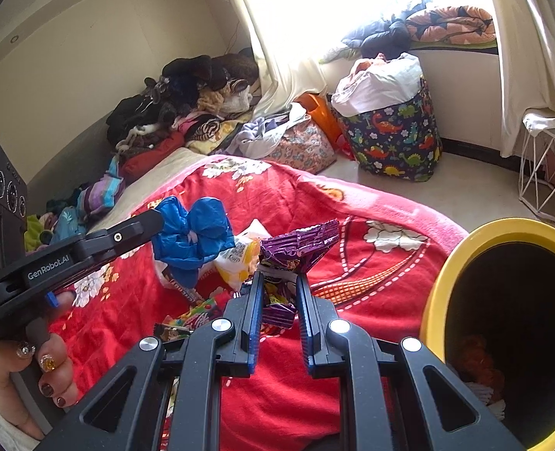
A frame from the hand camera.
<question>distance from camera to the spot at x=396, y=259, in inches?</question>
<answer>9.7 in.</answer>
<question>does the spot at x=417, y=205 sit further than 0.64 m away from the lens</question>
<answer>No.</answer>
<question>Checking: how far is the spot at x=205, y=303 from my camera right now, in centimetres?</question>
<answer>25.2 cm.</answer>
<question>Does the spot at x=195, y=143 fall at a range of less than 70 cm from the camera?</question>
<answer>No.</answer>
